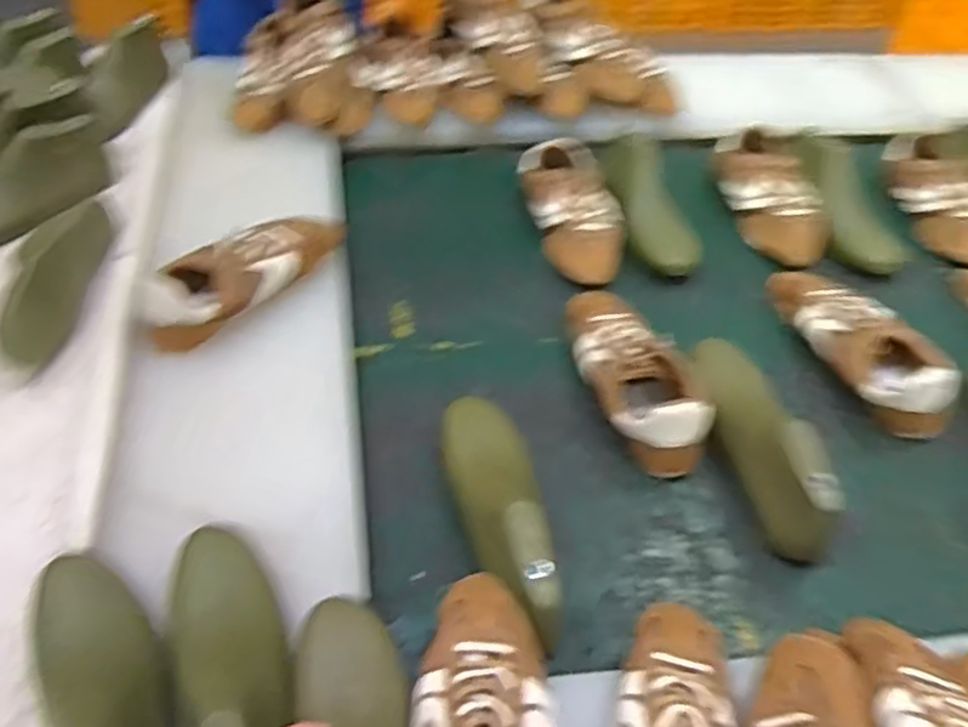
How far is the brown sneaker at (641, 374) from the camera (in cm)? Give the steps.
Opposite edges: (576, 294), (697, 465)
Actual size across the line of sight ≈ 23.6 cm
Apparent size = √((697 − 576)² + (465 − 294)²) = 209 px
Focal length ≈ 770 px
Depth = focal length × actual size / apparent size = 770 × 23.6 / 209 = 86.9 cm
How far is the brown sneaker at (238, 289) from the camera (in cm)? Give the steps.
Opposite edges: (149, 338), (342, 223)
Actual size across the line of sight ≈ 25.6 cm
Apparent size = √((342 − 149)² + (338 − 223)²) = 225 px
Depth = focal length × actual size / apparent size = 770 × 25.6 / 225 = 87.6 cm
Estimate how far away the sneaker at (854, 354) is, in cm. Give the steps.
Opposite edges: (771, 275), (943, 429)
Actual size across the line of sight ≈ 27.4 cm
Apparent size = √((943 − 771)² + (429 − 275)²) = 231 px
Depth = focal length × actual size / apparent size = 770 × 27.4 / 231 = 91.3 cm
